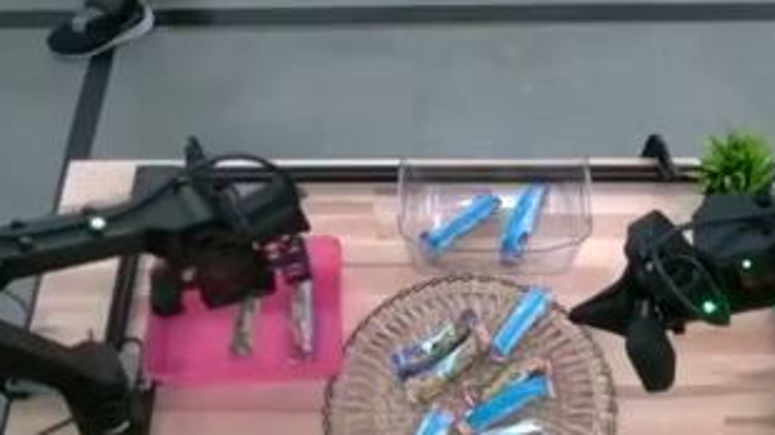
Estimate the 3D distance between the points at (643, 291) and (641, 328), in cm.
8.7
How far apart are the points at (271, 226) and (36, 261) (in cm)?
23.3
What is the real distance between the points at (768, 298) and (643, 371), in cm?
12.2
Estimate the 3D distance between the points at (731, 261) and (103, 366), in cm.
67.9
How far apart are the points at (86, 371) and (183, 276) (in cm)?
14.9
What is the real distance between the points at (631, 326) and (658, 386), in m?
0.057
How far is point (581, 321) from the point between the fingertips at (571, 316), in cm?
1.3
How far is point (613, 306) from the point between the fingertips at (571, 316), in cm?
5.6
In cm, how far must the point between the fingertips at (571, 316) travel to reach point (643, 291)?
7.5
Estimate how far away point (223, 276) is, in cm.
87.5
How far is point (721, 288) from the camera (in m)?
0.685
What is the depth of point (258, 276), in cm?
95.1
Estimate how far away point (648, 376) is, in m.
0.677
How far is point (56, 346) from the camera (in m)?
0.862
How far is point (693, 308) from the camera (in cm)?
70.1
